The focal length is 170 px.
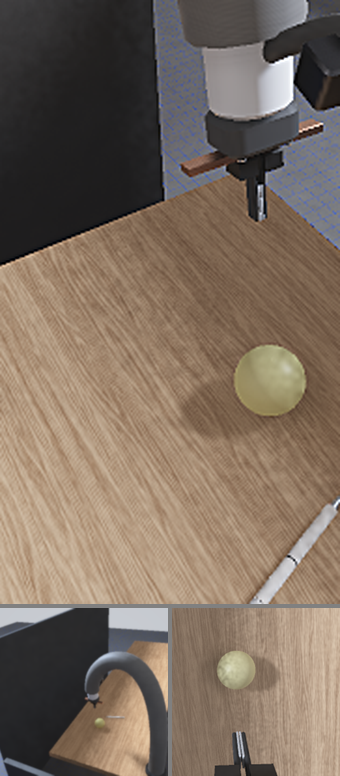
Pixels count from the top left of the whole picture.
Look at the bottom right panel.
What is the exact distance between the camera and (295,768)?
0.330 metres

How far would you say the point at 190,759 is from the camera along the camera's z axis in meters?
0.292

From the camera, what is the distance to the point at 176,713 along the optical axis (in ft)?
0.900

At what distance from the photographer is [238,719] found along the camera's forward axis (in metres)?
0.295

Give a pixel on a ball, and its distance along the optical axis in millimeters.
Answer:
(236, 670), 225 millimeters

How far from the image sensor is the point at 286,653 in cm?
29.1

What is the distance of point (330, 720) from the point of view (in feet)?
1.064

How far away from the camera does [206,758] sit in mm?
297
